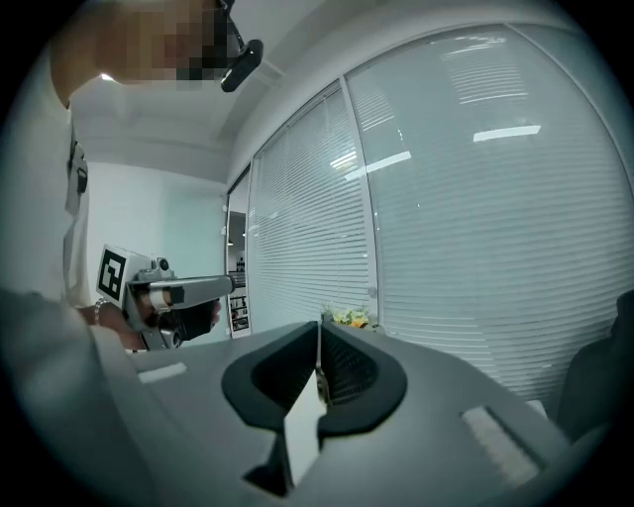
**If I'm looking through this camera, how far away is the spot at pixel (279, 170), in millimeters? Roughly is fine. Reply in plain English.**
Looks like 1006 mm.

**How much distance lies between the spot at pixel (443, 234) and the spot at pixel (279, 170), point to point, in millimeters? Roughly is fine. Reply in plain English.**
Around 1057 mm, point to point.

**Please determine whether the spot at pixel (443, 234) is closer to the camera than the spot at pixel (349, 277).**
yes

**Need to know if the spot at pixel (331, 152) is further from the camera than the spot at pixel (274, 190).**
no

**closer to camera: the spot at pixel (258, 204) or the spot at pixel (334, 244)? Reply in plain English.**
The spot at pixel (334, 244) is closer to the camera.

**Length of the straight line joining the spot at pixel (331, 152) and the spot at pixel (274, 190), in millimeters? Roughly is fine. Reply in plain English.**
They're about 510 mm apart.

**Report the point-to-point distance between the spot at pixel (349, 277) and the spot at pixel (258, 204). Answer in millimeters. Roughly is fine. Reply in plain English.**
About 1012 mm, straight-line.

